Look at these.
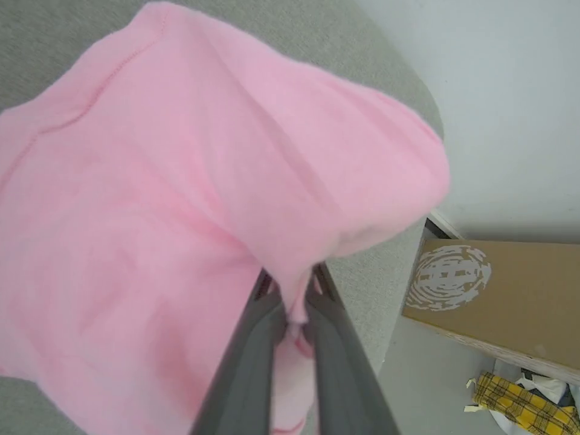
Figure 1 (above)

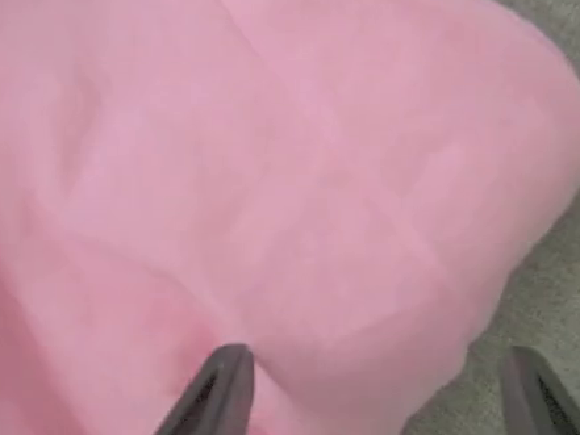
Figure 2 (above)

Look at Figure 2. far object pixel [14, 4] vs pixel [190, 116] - Pixel [14, 4]
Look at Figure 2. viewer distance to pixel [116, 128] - 16.3 cm
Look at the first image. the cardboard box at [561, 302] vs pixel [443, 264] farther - Pixel [443, 264]
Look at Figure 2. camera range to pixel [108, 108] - 16.5 cm
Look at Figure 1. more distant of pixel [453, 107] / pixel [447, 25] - Pixel [453, 107]
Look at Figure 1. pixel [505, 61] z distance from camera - 35.3 cm
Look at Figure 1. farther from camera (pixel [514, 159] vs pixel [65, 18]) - Pixel [514, 159]
